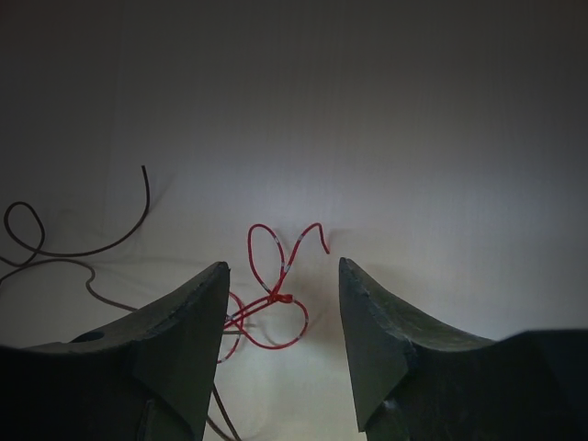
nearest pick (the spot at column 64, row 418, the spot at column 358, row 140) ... The spot at column 64, row 418.
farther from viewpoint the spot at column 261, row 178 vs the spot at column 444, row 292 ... The spot at column 261, row 178.
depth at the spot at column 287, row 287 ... 0.185 m.
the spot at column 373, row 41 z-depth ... 0.180 m.
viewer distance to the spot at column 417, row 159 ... 0.171 m.
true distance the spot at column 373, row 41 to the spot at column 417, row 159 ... 0.064 m.
